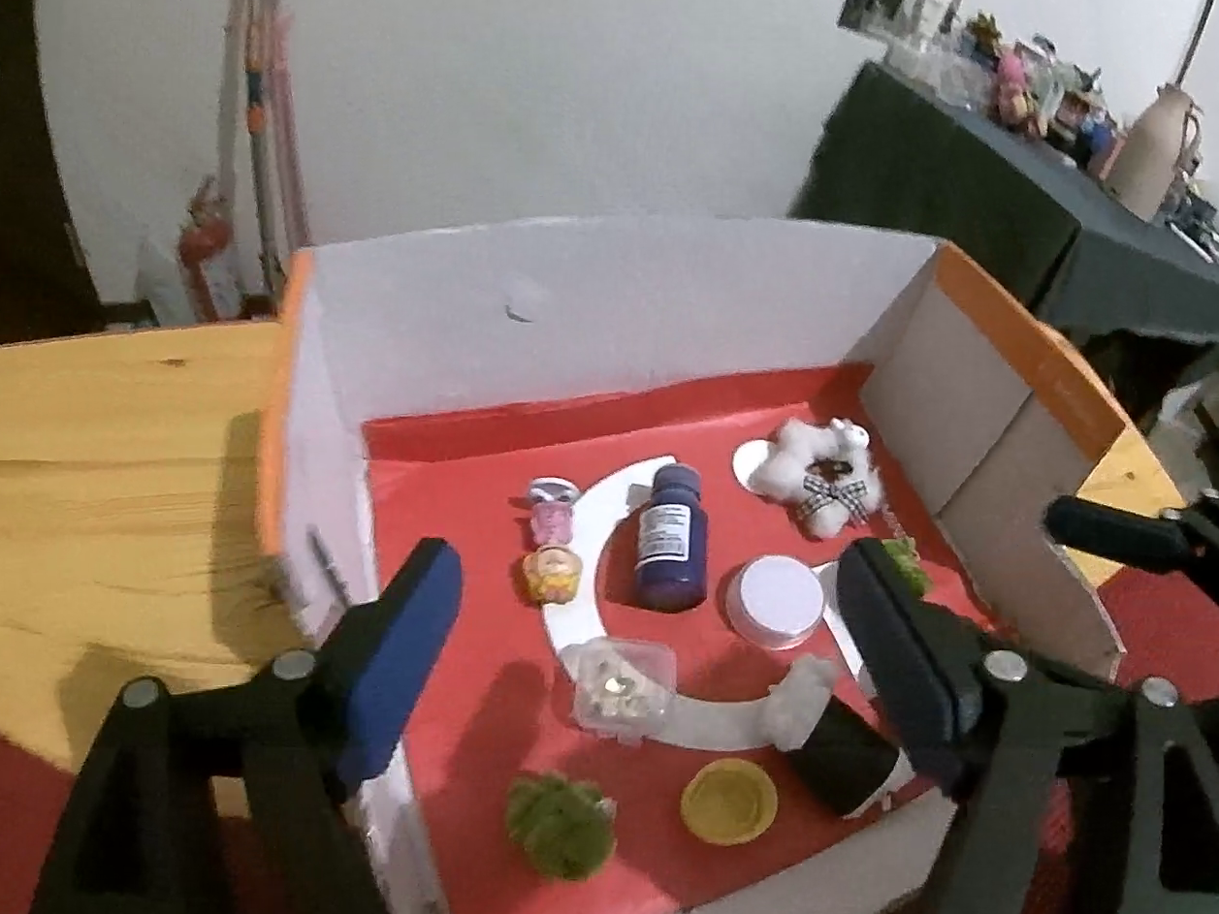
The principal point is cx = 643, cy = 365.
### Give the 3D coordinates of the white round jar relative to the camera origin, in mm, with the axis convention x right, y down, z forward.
[50, 83, 217]

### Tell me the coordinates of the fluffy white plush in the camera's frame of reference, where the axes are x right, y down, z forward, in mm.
[79, 37, 271]

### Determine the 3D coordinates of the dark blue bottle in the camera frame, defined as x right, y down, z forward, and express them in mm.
[7, 55, 211]

